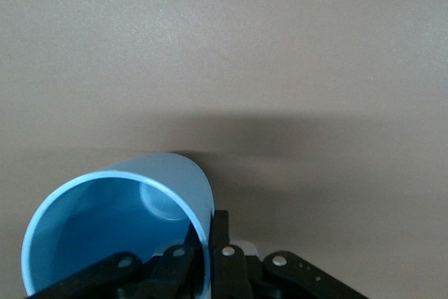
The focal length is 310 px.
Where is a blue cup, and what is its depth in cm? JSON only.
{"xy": [136, 206], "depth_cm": 20.0}
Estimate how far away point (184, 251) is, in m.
0.118
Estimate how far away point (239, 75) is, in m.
0.212
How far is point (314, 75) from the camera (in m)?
0.212
